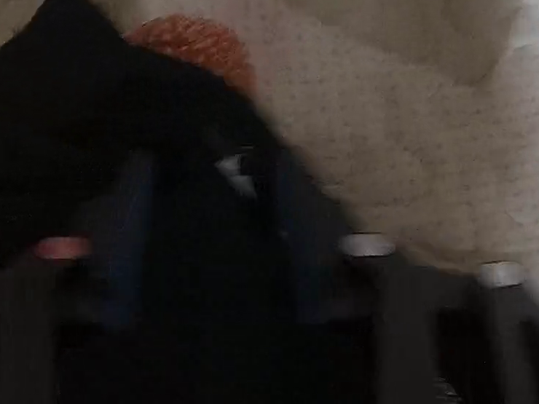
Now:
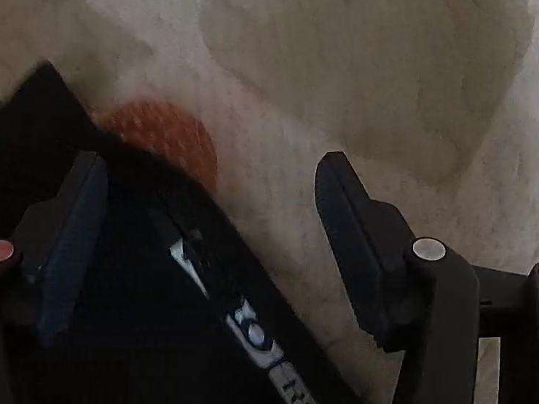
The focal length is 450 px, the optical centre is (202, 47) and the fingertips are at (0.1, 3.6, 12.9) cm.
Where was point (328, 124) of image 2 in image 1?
[361, 28]
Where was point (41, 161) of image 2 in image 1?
[64, 86]
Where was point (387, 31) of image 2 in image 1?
out of view
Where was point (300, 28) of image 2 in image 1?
out of view
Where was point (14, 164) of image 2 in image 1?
[37, 86]
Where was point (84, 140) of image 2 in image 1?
[112, 64]
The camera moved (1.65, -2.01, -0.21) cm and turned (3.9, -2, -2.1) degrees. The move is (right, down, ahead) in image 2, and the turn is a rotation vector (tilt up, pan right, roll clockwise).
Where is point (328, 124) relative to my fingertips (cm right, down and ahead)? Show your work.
Match in image 1: (361, 28)
Lens distortion: small
Corrected for the turn = (361, 28) rotated by (-3.9, 2, 2.1) degrees = (379, 65)
Parallax in y = 65 - 124 = -59 px
Pixels from centre = 65 - 47 = 18 px
Depth = (focal length * move down - pixels from centre * move ahead) / parallax = (450 * (-2.01) - 18 * (-0.21)) / (-59) = (-904.5 - (-3.78)) / (-59) = -900.72 / (-59) = 15.3 cm
Right of the camera = (x - centre x) * depth / focal length = (328 - 202) * 15.3 / 450 = 4.3 cm
Down from the camera = (y - centre y) * depth / focal length = (124 - 47) * 15.3 / 450 = 2.6 cm
From the fingertips = (right, down, depth) - fingertips = (4.3, 2.6, 15.3) - (0.1, 3.6, 12.9) = (4.2, -1.0, 2.4) cm
Between the fingers? no
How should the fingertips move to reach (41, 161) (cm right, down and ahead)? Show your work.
Match in image 1: (64, 86)
Lens distortion: too large to triangulate
Depth ≈ 14.3 cm
Right of the camera ≈ -5.5 cm
Down from the camera ≈ 3.9 cm
From the fingertips = (right, down, depth) - fingertips = (-5.5, 3.9, 14.3) - (0.1, 3.6, 12.9) = (-5.6, 0.3, 1.4) cm
Between the fingers? no
